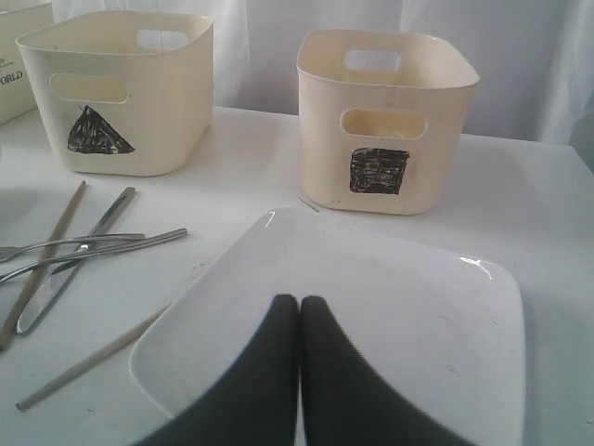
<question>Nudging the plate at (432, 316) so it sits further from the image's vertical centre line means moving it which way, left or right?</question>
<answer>right</answer>
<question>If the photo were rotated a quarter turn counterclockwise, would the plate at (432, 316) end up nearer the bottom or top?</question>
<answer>top</answer>
